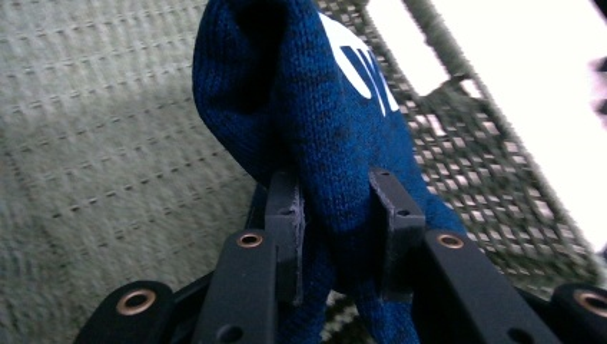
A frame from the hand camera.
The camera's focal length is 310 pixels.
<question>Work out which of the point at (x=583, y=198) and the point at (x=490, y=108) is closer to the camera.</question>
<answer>point at (x=490, y=108)</answer>
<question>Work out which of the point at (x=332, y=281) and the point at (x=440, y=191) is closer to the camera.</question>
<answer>point at (x=332, y=281)</answer>
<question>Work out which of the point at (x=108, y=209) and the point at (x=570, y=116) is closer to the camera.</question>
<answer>point at (x=108, y=209)</answer>
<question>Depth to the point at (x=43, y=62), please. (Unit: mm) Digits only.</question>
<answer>213</answer>
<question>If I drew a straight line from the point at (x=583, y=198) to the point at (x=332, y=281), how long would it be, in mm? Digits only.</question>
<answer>434</answer>
